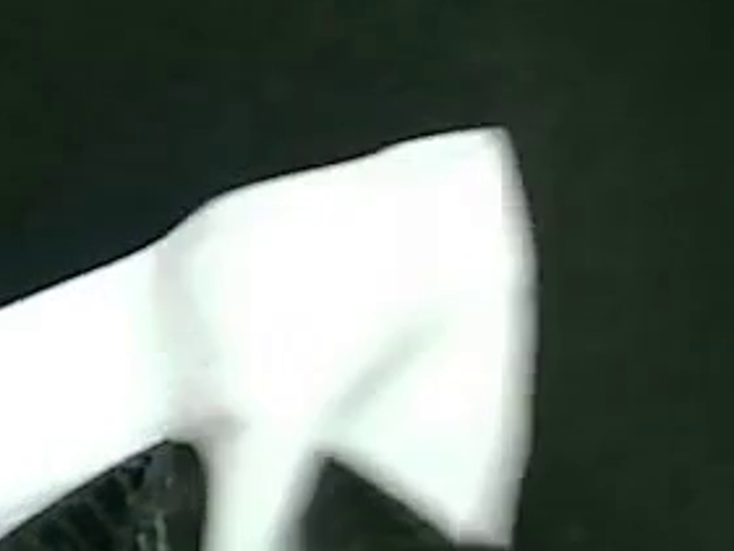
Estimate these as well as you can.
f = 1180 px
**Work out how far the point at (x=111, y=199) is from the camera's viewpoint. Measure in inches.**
5 inches

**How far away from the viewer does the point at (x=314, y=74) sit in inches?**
5 inches

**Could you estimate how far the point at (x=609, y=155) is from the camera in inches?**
5 inches

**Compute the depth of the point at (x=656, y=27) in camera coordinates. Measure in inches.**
5 inches

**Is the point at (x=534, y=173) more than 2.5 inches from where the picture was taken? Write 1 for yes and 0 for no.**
1

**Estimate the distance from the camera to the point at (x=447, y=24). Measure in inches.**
5 inches

